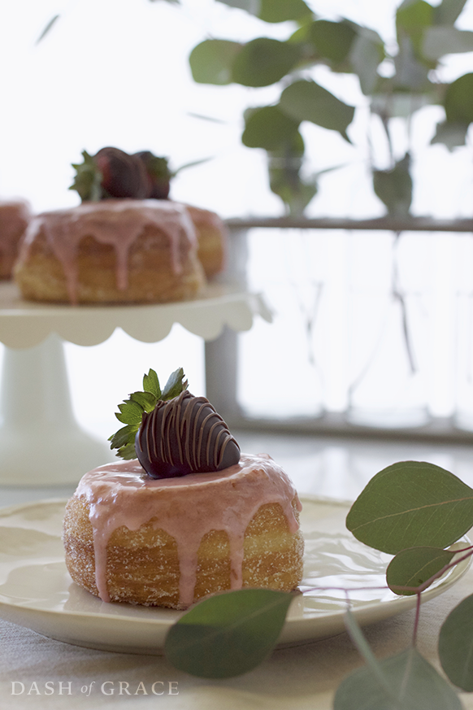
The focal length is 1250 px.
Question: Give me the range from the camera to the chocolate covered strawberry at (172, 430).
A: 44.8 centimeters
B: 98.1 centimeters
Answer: A

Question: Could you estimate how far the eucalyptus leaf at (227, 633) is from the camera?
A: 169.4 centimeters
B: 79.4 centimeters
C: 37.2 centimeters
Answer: C

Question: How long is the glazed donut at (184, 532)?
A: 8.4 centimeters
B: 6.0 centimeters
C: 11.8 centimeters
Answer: A

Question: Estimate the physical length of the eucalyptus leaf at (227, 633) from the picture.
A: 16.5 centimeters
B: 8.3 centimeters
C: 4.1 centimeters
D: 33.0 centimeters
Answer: C

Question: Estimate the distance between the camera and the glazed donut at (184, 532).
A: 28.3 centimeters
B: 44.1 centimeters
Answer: B

